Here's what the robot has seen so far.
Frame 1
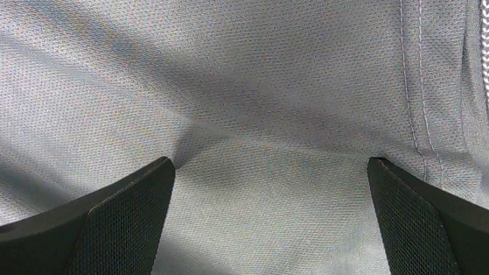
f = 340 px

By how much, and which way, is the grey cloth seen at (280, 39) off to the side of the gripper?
right: 0.6 cm

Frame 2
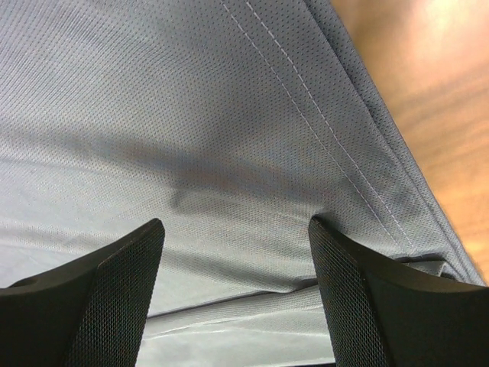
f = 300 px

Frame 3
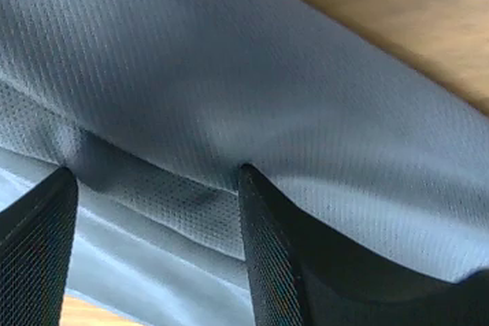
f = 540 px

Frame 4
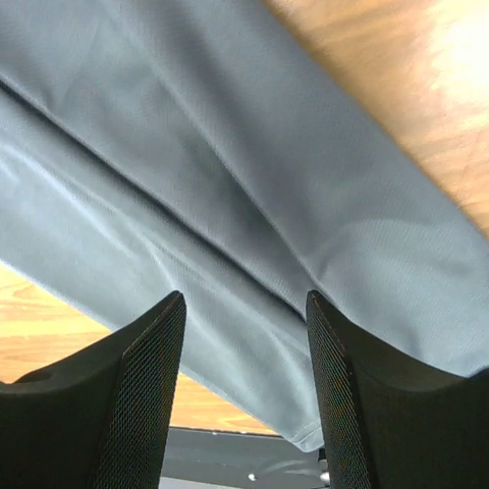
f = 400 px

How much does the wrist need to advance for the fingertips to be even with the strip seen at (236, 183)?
5.1 cm

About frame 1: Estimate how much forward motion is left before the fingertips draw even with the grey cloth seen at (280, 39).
2.4 cm

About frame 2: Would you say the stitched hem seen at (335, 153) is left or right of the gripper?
right

